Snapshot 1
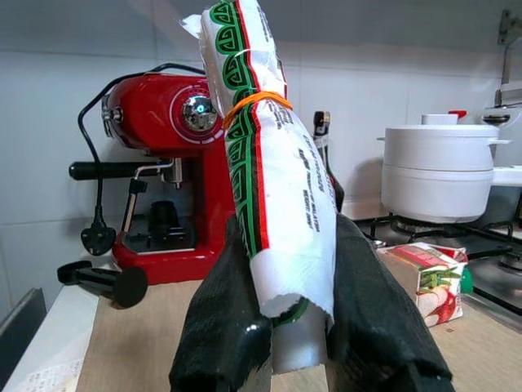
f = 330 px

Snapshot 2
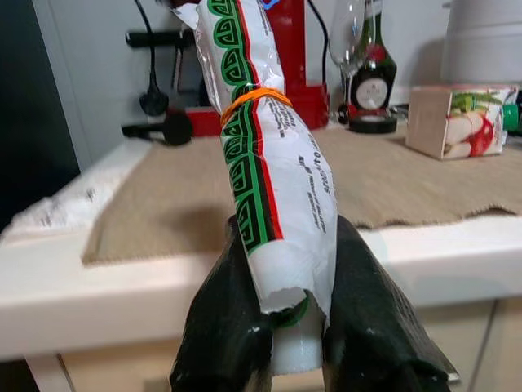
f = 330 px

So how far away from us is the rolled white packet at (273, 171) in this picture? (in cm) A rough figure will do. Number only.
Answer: 7
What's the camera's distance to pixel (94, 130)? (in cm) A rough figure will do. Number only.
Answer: 67
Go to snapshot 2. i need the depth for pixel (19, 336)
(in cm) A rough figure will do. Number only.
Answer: 17
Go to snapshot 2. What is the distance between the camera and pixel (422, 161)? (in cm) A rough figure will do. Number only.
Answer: 33
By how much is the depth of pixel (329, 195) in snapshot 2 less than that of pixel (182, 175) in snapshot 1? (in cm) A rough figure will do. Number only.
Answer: 42
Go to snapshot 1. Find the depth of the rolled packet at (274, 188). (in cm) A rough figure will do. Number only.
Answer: 6
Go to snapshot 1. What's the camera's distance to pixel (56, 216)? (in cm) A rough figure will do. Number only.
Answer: 56
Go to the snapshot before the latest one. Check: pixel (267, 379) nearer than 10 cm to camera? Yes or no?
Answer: Yes.
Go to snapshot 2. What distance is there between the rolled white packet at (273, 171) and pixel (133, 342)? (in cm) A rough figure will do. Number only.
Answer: 16
